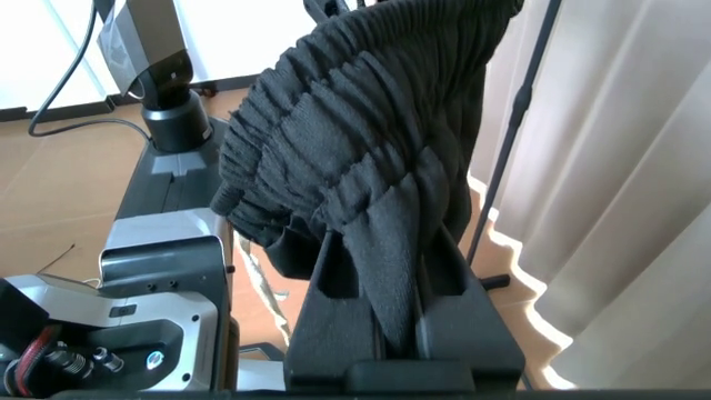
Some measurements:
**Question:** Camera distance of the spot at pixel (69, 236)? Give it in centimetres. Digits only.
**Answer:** 165.7

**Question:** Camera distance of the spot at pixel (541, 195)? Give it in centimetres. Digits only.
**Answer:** 122.3

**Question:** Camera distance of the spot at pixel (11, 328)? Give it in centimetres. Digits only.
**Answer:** 29.1

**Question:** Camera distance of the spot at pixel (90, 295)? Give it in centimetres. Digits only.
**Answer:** 36.9

